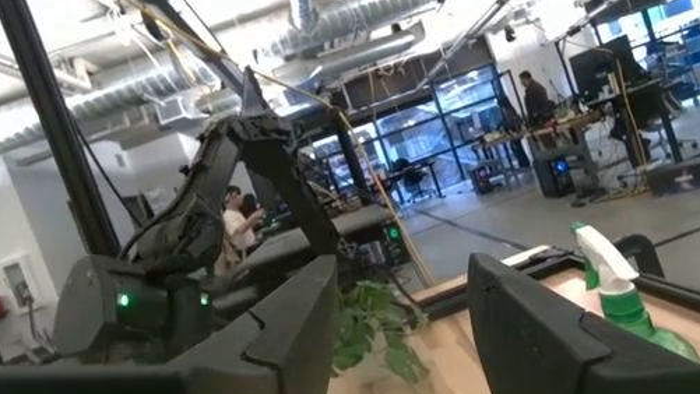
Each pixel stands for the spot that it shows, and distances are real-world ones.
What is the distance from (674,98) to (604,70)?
892 millimetres

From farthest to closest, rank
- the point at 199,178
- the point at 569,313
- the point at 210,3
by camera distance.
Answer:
the point at 210,3 → the point at 199,178 → the point at 569,313

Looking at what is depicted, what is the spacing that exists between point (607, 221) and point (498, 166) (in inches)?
74.55

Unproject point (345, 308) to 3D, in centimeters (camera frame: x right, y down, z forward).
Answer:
(-0.5, 15.5, 63.5)

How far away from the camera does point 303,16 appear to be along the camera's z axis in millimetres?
4120

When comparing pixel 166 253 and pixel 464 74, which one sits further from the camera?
pixel 464 74

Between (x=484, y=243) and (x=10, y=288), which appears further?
(x=10, y=288)

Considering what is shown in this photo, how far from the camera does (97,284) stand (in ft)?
1.170

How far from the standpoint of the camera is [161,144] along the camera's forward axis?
16.306ft

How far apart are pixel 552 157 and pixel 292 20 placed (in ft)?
10.007

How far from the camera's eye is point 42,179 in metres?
5.107

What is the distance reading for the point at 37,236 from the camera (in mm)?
4840

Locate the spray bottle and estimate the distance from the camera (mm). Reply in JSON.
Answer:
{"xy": [626, 296], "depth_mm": 368}

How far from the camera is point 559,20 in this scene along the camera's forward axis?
5.021m

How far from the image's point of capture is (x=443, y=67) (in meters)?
5.452

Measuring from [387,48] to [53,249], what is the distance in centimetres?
428.1

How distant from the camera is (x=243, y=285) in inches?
52.32

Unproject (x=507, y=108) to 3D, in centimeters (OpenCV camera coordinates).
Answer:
(186.7, -104.7, 529.6)
